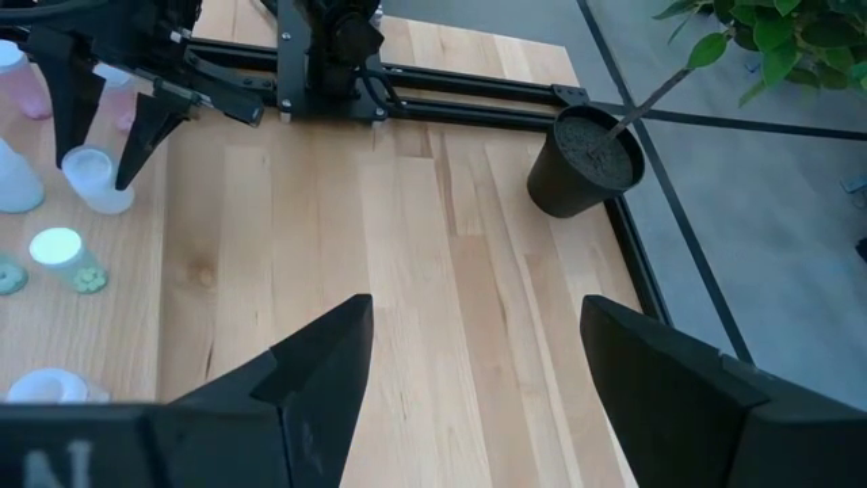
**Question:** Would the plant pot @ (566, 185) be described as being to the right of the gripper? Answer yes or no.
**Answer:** Yes.

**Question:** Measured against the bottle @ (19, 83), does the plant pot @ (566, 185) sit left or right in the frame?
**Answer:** Right.

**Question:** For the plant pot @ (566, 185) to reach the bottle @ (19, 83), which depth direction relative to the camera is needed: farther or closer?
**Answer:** Closer.

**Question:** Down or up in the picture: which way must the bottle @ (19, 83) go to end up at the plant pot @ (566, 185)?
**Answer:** Down.

